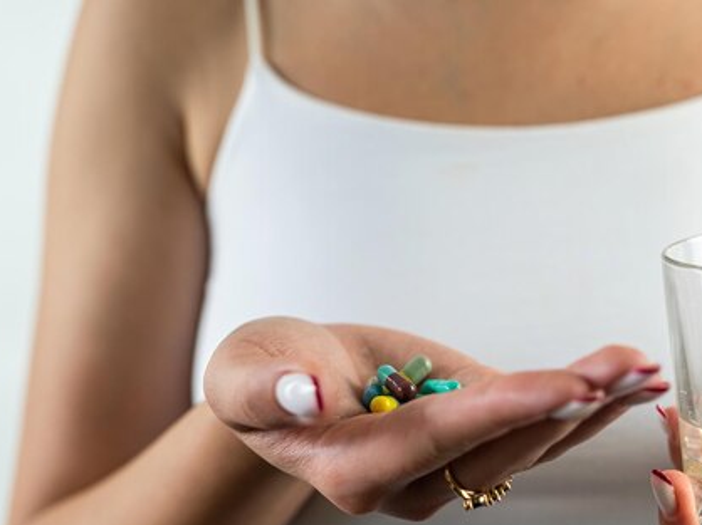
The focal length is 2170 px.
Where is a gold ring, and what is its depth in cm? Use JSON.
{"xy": [477, 495], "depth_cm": 60.9}
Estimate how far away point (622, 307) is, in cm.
77.6
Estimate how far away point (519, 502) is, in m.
0.770
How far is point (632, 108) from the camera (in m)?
0.807
